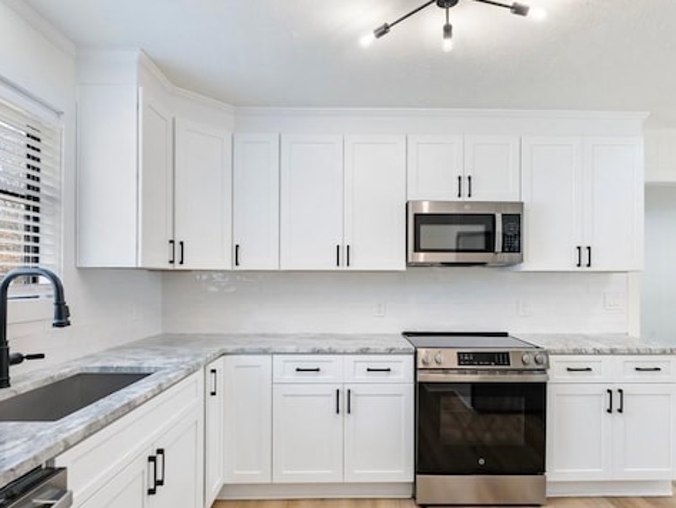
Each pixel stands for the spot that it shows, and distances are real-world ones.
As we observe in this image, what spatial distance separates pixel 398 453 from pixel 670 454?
5.35 ft

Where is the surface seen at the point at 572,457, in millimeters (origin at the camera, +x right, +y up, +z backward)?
(1397, -1215, -2494)

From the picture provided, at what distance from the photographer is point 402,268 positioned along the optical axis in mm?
2852

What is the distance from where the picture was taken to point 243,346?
2.58m

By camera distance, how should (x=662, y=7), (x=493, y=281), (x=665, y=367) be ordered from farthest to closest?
(x=493, y=281)
(x=665, y=367)
(x=662, y=7)

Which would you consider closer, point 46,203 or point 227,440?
point 46,203

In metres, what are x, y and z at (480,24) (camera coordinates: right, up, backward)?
(0.64, 1.02, -1.96)

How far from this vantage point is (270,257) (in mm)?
2877

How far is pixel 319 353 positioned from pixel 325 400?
278 mm

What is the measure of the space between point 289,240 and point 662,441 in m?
2.59

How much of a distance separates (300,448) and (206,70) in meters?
2.22

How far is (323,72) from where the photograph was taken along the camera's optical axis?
2.44 m

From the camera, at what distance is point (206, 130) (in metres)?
2.83

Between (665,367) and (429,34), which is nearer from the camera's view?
(429,34)

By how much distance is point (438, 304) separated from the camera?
3.13 meters

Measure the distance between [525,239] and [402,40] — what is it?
1.51 m

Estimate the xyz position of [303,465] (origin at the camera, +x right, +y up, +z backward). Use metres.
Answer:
(-0.20, -1.25, -2.51)

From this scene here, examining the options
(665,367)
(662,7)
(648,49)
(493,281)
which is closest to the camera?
(662,7)

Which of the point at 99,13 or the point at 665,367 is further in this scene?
the point at 665,367

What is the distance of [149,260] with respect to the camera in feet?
7.69

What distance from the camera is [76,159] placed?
2246mm

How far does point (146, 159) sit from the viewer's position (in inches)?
91.9

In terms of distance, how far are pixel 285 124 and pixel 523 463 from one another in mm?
2585
